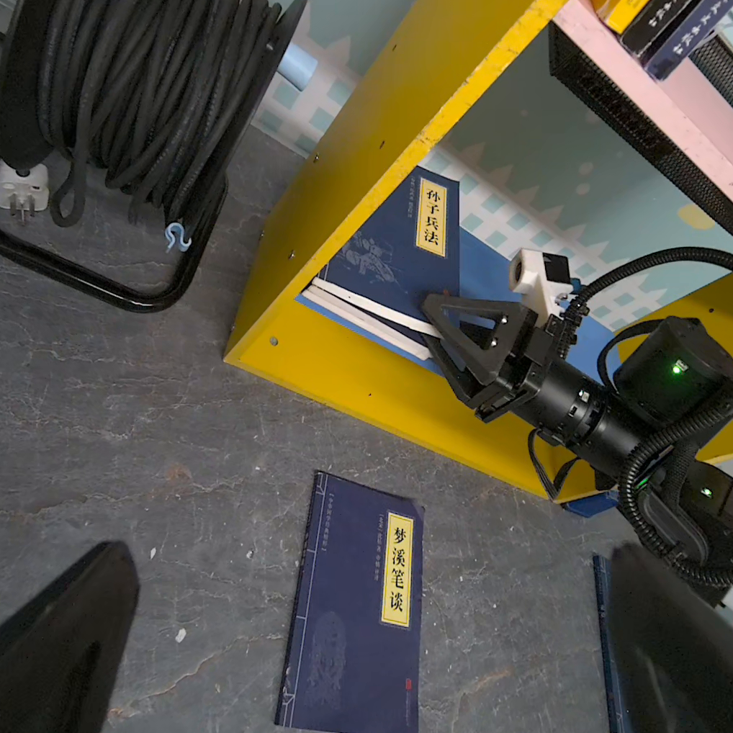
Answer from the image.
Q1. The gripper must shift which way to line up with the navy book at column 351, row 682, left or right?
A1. Should be left.

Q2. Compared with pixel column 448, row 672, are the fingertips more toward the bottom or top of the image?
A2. The fingertips are closer to the top edge than pixel column 448, row 672.

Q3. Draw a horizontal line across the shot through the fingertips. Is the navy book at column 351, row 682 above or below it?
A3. The navy book at column 351, row 682 appears below the fingertips in the shot.

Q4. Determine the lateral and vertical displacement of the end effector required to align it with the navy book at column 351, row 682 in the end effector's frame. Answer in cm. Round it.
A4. Shift 1 centimetre left and 37 centimetres down.

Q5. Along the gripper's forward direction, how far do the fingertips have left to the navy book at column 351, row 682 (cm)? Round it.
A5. 17 centimetres in the pointing direction.

